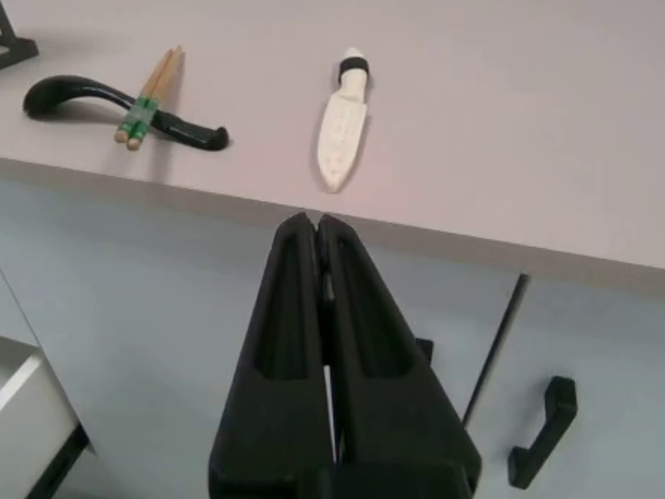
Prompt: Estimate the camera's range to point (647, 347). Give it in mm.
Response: 266 mm

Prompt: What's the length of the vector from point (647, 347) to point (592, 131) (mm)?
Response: 140 mm

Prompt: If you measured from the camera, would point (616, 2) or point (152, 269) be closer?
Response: point (152, 269)

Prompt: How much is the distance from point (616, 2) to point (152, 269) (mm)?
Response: 588 mm

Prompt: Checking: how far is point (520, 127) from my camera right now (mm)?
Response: 328 mm

